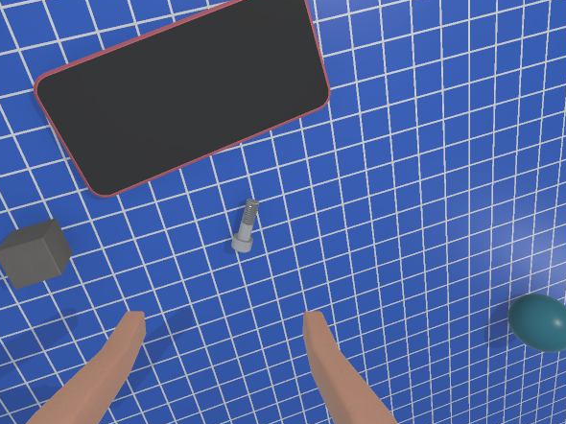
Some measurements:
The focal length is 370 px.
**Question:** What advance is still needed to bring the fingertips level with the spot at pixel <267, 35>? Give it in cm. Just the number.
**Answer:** 7.1

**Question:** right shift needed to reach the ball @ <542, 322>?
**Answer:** Yes.

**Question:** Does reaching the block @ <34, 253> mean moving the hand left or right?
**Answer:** left

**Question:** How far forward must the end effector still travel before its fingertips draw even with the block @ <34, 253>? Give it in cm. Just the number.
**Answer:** 3.6

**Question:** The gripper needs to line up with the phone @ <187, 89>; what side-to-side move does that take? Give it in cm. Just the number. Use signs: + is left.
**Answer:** 2.1

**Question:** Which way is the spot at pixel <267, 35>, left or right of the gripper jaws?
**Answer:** right

